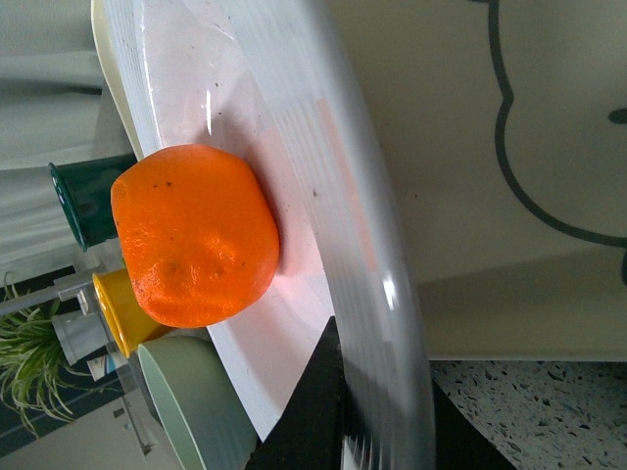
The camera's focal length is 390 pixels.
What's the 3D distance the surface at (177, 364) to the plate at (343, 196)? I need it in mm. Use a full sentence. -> Measured in 3D, the distance from the surface at (177, 364) to the plate at (343, 196) is 272 mm.
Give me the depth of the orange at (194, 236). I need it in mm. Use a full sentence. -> Looking through the camera, the orange at (194, 236) is about 133 mm away.
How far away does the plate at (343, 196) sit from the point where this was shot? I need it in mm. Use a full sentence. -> The camera depth at the plate at (343, 196) is 58 mm.
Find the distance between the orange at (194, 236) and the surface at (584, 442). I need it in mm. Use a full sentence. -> As the crow flies, the orange at (194, 236) to the surface at (584, 442) is 124 mm.
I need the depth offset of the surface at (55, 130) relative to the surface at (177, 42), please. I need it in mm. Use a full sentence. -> Taking the surface at (177, 42) as the reference, the surface at (55, 130) is farther away by 295 mm.
